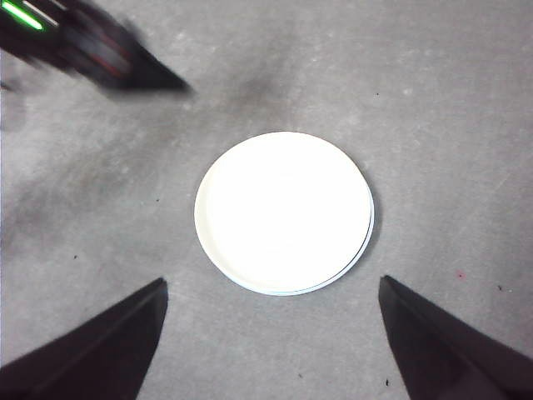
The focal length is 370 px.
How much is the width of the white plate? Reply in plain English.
The physical width of the white plate comes out to 20.5 cm.
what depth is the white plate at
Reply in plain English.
The white plate is at a depth of 46.0 cm.
